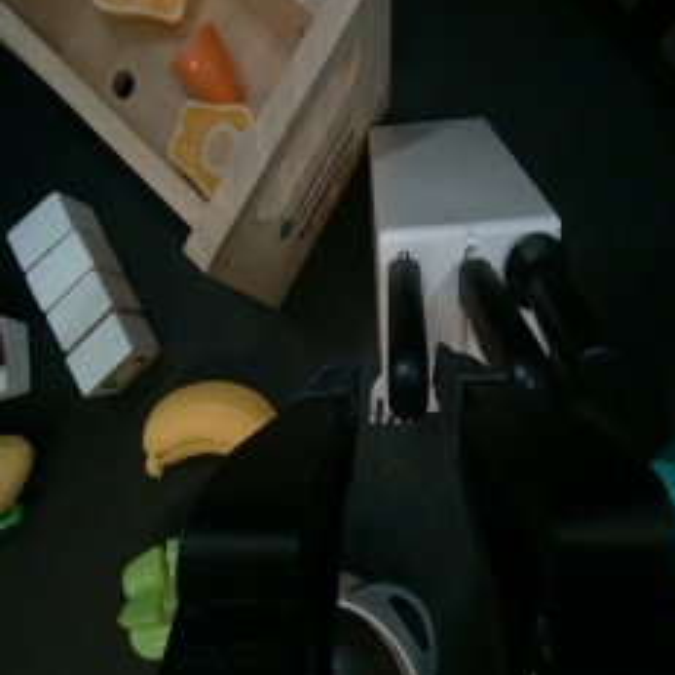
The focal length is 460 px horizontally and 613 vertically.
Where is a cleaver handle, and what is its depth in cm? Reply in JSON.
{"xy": [404, 319], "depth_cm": 14.5}
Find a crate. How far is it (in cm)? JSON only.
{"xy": [252, 77], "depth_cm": 30.6}
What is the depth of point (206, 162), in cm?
28.3
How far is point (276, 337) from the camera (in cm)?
30.9
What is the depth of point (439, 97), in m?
0.314
